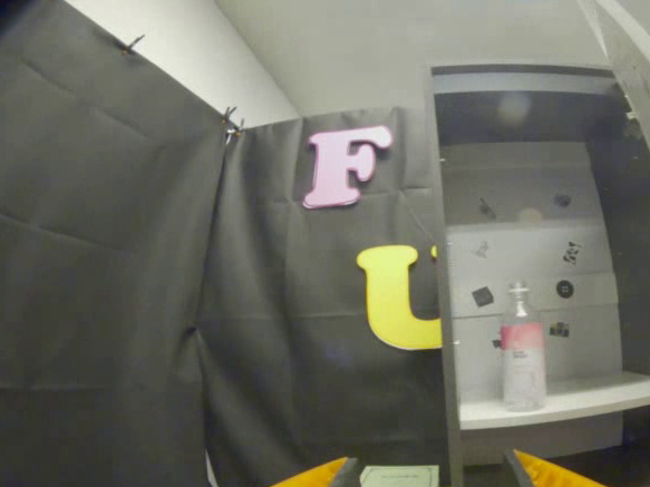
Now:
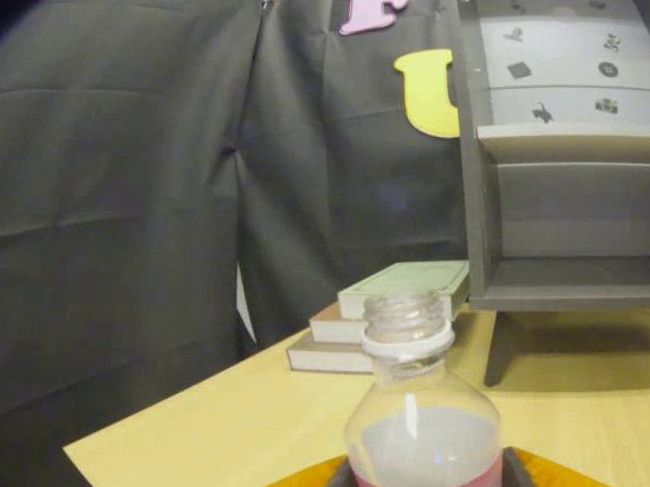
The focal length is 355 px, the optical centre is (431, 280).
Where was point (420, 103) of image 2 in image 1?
[382, 309]
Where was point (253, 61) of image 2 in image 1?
[214, 220]
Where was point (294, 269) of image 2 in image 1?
[261, 450]
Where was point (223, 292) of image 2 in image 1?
[195, 470]
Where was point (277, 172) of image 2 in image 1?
[240, 359]
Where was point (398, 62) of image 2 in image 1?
[360, 257]
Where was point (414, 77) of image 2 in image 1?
[376, 277]
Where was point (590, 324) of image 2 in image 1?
out of view
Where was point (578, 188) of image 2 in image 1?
hidden
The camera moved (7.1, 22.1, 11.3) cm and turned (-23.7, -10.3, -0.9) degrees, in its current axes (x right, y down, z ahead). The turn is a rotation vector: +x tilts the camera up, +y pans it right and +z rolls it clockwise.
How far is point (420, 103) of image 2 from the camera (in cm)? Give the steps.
Match in image 1: (382, 309)
Lens distortion: too large to triangulate
Depth ≈ 87.5 cm
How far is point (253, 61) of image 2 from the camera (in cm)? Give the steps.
Match in image 1: (214, 220)
Lens distortion: too large to triangulate
Depth ≈ 94.8 cm
